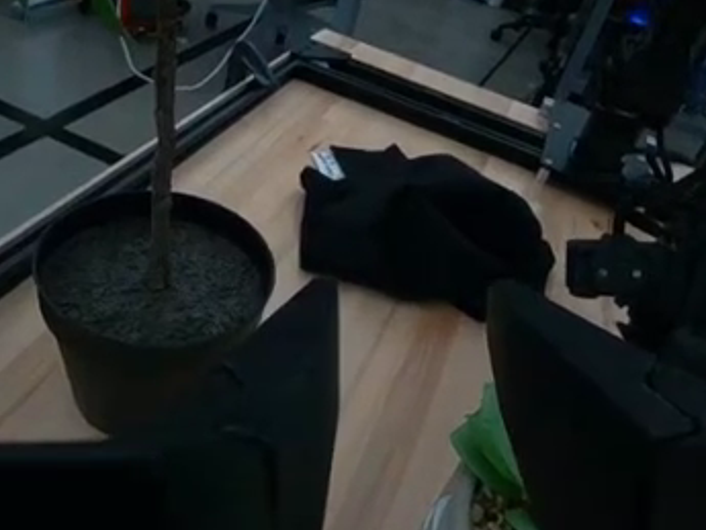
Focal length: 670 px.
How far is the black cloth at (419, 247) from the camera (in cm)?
54.5
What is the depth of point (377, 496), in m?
0.371
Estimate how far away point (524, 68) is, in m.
3.579
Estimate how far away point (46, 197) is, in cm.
188.3
